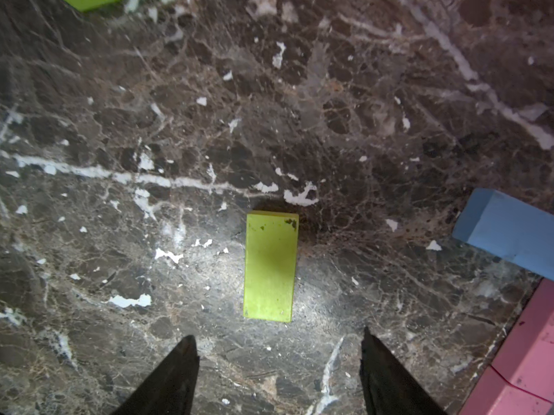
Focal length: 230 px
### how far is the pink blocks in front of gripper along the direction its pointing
About 2.7 cm.

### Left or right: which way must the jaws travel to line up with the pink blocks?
I'm going with right.

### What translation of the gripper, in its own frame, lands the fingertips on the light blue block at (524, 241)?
Go 12.9 cm right, 2.1 cm up and 4.2 cm forward.

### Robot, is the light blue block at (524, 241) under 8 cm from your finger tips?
no

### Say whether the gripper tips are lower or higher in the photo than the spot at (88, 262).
In the photo, the gripper tips appear lower than the spot at (88, 262).

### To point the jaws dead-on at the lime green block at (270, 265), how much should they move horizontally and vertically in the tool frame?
Approximately 0.5 cm left and 0.3 cm up.

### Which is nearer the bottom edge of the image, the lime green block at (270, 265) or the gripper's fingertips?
The gripper's fingertips are nearer the bottom of the image than the lime green block at (270, 265).

